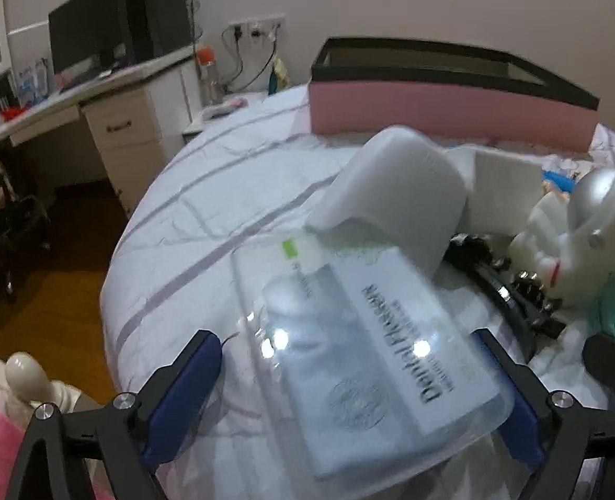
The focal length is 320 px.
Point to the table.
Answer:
(218, 199)

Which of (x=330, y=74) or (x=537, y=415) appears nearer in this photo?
(x=537, y=415)

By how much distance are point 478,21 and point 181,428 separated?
1.55m

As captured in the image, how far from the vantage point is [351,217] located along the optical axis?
113mm

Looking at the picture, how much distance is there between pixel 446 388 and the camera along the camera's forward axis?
0.07 metres

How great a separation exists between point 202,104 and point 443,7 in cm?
109.2

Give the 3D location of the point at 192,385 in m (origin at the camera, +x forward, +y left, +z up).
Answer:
(0.090, 0.037, -0.042)

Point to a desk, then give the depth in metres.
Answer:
(88, 108), 0.833 metres

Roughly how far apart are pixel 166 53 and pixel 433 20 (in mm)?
1071

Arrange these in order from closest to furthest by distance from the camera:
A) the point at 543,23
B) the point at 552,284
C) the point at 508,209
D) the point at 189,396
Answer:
the point at 189,396 < the point at 552,284 < the point at 508,209 < the point at 543,23

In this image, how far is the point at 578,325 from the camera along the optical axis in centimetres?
10.0

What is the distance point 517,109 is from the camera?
0.21 meters

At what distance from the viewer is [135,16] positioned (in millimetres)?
790

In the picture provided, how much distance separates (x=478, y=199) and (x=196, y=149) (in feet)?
0.73

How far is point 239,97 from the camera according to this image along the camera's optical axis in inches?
48.74

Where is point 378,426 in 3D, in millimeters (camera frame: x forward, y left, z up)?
(65, -15, -41)

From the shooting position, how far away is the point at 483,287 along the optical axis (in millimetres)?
122

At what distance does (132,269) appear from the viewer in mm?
153

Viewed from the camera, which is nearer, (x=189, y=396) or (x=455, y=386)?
(x=455, y=386)

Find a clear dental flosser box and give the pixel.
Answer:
(375,359)
